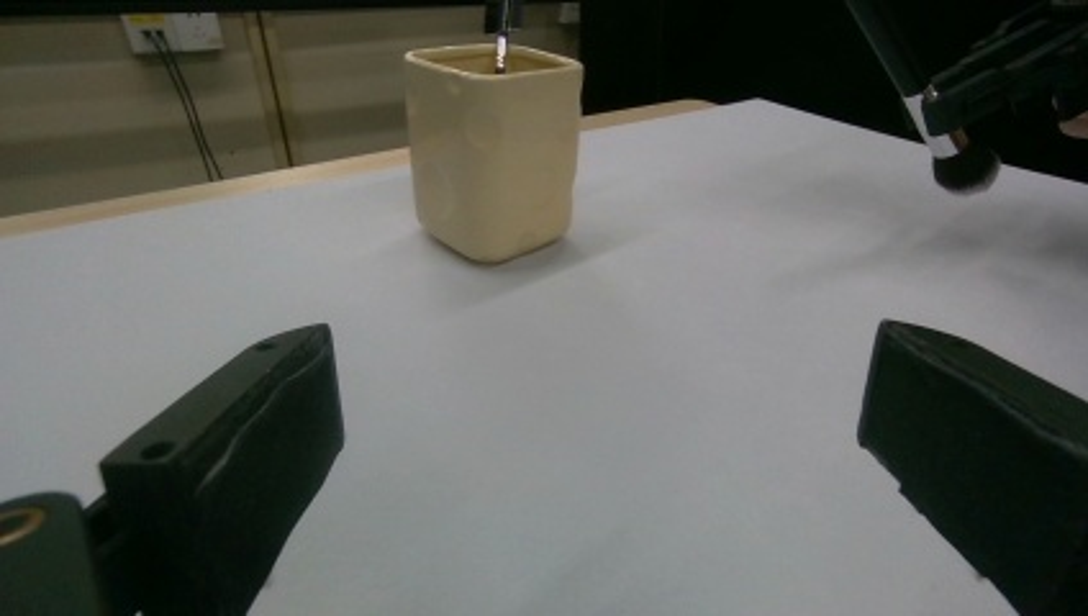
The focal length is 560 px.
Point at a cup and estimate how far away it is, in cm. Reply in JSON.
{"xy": [496, 145], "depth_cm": 28.7}
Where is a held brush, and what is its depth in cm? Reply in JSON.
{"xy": [963, 168], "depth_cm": 34.6}
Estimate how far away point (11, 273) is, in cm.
30.4
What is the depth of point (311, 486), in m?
0.081
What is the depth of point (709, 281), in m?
0.332
